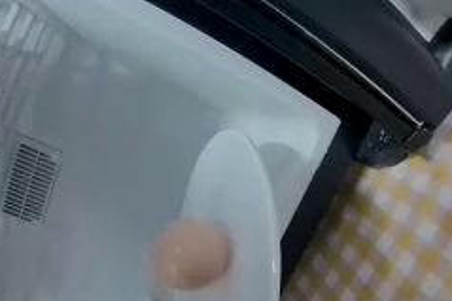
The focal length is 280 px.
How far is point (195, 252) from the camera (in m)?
0.146
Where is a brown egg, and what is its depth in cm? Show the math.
Pixel: (193, 250)
Endpoints: (191, 220), (191, 288)
Apparent span = 288 − 220 = 68 px
True span ≈ 3.8 cm
Depth = focal length × true span ÷ apparent span = 280 × 3.8 ÷ 68 = 15.6 cm
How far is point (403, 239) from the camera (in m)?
0.149
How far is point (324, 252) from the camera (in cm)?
20.1
